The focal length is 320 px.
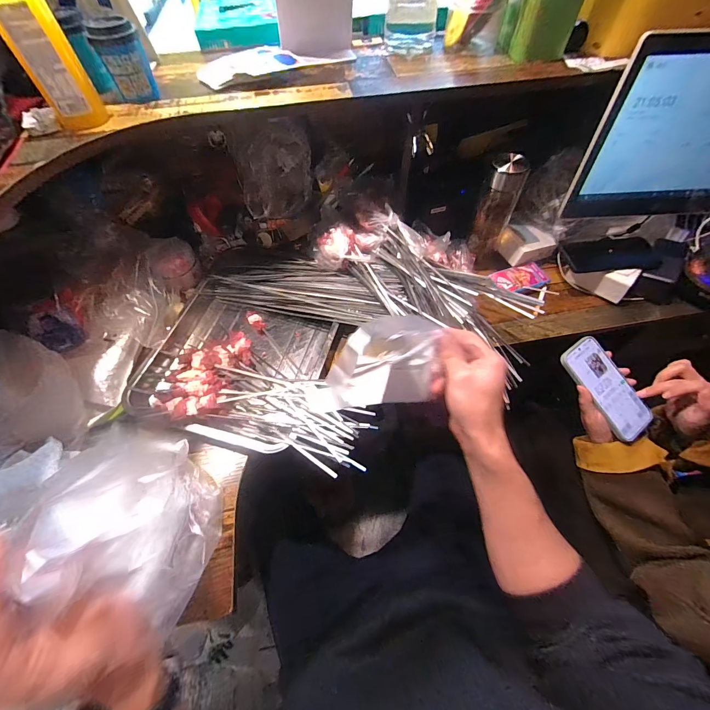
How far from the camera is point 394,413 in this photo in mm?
1119

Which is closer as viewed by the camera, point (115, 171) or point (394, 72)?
point (394, 72)

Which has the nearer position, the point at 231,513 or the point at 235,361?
the point at 231,513

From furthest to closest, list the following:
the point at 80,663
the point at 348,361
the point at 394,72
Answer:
the point at 394,72
the point at 348,361
the point at 80,663

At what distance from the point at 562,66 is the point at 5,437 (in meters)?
0.960

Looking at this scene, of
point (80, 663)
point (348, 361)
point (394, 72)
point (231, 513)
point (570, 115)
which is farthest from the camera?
point (570, 115)

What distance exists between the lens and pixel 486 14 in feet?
1.629

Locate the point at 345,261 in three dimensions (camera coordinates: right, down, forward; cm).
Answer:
(-1.7, -16.9, 57.9)

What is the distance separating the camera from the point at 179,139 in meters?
0.602

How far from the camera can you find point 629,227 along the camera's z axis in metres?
0.697

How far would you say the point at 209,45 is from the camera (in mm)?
566

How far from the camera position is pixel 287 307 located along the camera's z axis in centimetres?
60.0

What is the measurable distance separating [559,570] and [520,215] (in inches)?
25.12

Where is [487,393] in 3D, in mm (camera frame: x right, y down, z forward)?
(141, 41, 343)

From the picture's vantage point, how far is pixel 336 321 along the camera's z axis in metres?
0.568

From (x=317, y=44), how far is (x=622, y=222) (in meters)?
0.714

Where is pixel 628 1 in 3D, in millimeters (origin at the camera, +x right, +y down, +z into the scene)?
(384, -495, 452)

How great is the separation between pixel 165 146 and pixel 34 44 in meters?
0.259

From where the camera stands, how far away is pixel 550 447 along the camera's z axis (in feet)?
2.009

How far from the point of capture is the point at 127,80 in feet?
1.393

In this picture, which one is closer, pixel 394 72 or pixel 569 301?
pixel 394 72

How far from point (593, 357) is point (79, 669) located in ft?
2.203

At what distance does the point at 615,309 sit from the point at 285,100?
0.678m
